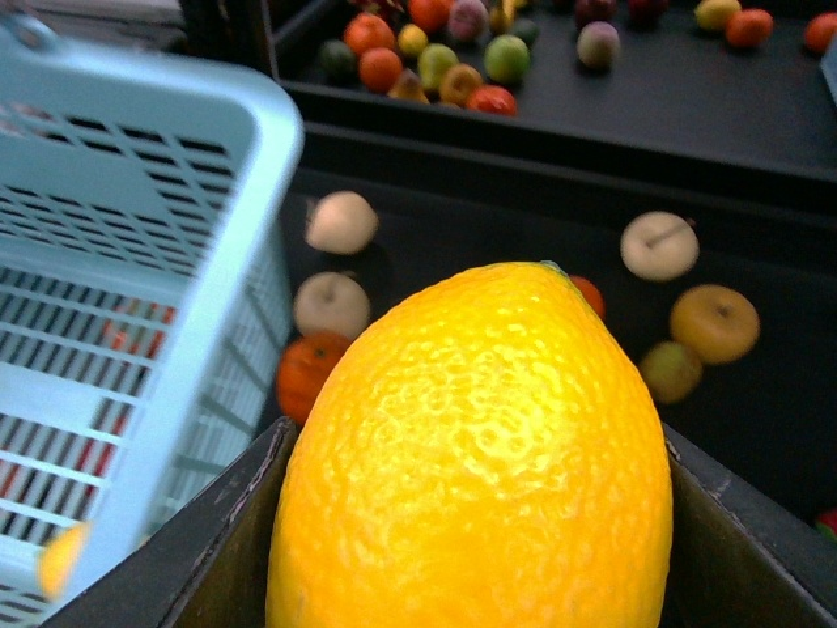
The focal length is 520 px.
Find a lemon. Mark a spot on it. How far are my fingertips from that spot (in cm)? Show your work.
Where the fingertips would meet: pixel (459, 437), depth ~ 10.0 cm
Lemon: pixel (471, 446), depth ~ 6.5 cm
Forward = object depth - fingertip depth = 6.5 - 10.0 = -3.5 cm
Right of the fingertips ~ -0.1 cm
Down from the fingertips ~ -0.7 cm
Distance = sqrt(forward**2 + right**2 + down**2) = sqrt((-3.5)**2 + (-0.1)**2 + (-0.7)**2) = 3.6 cm
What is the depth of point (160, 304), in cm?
38.5
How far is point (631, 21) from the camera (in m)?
1.153
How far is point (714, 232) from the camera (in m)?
0.677
